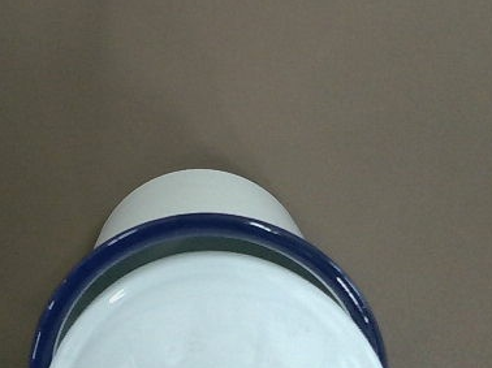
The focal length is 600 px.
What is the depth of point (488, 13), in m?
0.29
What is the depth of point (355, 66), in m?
0.29
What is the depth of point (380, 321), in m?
0.29
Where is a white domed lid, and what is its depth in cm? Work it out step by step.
Location: (212, 338)
Edge pixels: (64, 337), (363, 337)
Apparent size = 363 - 64 = 299 px
Real size ~ 8.0 cm
Depth = focal length * real size / apparent size = 600 * 8.0 / 299 = 16.1 cm
